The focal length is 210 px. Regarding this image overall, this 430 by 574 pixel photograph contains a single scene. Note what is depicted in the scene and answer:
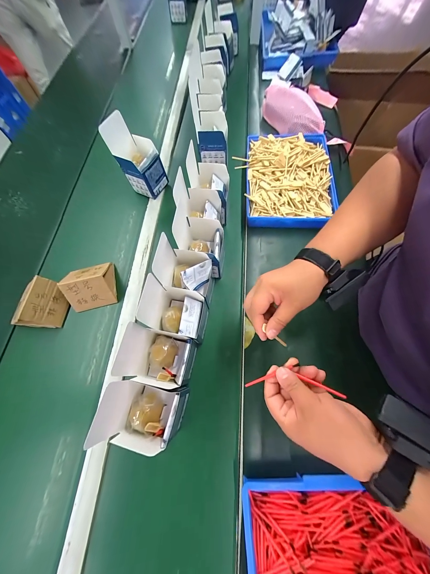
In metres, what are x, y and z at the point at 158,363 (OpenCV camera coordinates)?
(-0.104, 0.140, 0.379)

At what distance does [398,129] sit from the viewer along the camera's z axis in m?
1.010

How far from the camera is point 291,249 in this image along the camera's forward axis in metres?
0.541

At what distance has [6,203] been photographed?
25.37 inches

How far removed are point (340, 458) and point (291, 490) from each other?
0.175 m

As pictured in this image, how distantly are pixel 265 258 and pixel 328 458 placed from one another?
40.1 cm

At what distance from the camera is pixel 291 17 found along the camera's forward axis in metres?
0.801

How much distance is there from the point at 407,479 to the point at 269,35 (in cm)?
135.1

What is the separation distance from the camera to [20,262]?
1.870 feet

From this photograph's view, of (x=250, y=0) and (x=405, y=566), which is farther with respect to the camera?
(x=250, y=0)

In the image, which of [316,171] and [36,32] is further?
[36,32]

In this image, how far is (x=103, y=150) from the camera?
0.518 meters

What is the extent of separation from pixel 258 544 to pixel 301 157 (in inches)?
31.91

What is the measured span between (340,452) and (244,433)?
0.756 ft

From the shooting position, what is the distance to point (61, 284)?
0.460 meters

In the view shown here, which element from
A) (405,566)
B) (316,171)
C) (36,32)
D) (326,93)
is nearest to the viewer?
(405,566)

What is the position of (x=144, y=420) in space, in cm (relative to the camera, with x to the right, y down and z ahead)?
(-11.6, 21.8, 34.0)

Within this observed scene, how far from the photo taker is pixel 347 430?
0.229m

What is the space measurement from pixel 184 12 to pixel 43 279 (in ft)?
4.973

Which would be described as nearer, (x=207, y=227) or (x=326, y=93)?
(x=207, y=227)

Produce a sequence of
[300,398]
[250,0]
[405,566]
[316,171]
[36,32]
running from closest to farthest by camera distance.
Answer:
1. [300,398]
2. [405,566]
3. [316,171]
4. [250,0]
5. [36,32]

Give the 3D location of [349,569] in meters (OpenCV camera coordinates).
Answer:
(0.193, 0.402, 0.296)

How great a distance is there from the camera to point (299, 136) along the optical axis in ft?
2.000
